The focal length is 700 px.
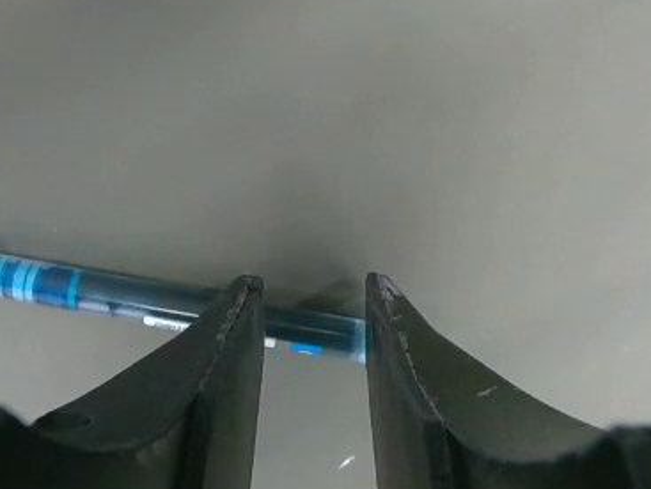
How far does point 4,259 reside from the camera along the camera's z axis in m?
0.16

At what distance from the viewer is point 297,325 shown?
0.518 feet

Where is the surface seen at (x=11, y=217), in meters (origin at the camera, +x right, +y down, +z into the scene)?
(-0.071, -0.006, 0.155)

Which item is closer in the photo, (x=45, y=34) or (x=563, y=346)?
(x=45, y=34)

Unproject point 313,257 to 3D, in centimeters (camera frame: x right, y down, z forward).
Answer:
(-0.3, 0.3, 15.4)

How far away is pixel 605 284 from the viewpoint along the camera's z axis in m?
0.15

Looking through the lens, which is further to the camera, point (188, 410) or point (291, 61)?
point (291, 61)

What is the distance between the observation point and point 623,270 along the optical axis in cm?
15.0

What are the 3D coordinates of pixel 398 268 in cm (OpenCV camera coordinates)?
(1.6, 0.5, 15.4)

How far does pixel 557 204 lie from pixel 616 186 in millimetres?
12

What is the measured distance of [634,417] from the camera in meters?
0.17

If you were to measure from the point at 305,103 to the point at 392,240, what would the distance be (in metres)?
0.04

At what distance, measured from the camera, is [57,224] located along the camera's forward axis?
155 millimetres

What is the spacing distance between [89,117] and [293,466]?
0.10m

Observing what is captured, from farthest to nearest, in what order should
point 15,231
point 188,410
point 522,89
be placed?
point 15,231, point 522,89, point 188,410

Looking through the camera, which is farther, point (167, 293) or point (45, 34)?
point (167, 293)

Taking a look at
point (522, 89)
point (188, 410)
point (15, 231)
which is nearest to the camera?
point (188, 410)

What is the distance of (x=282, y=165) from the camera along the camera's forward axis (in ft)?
0.47

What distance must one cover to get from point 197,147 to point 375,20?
1.77 inches

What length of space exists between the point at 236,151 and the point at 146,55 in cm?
2.6

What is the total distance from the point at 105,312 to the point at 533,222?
0.10 m

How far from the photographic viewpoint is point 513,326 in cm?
15.8

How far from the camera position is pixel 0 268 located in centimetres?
15.5
